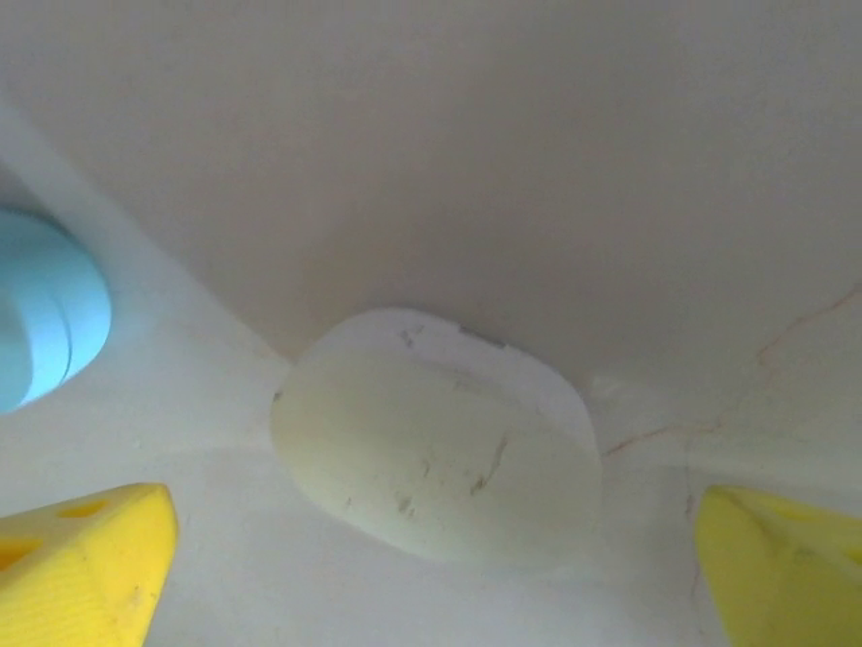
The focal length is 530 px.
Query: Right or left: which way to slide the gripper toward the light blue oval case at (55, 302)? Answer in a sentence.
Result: To center on the light blue oval case at (55, 302), the arm must translate left.
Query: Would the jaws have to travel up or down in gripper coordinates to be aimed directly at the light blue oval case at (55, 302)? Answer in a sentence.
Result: For pointing at the light blue oval case at (55, 302), the required vertical shift in the end effector's frame is up.
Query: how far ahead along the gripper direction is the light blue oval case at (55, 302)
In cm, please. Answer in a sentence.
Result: The fingertips would draw level with the light blue oval case at (55, 302) after a forward move of 2.6 cm.
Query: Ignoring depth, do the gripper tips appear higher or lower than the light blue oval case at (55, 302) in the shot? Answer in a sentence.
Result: The gripper tips are lower in the shot.
